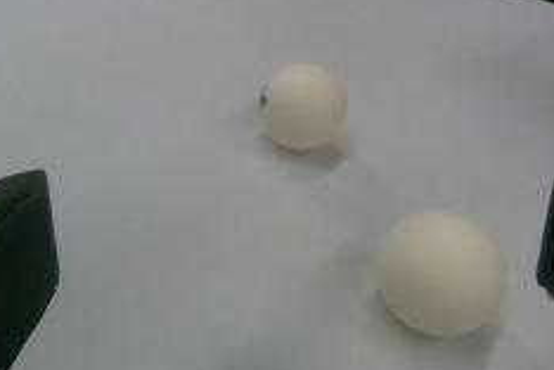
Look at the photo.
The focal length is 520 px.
Query: How about the white ball located at (441, 259), does it exceed 2.4 inches across? (Y/N)
Result: N
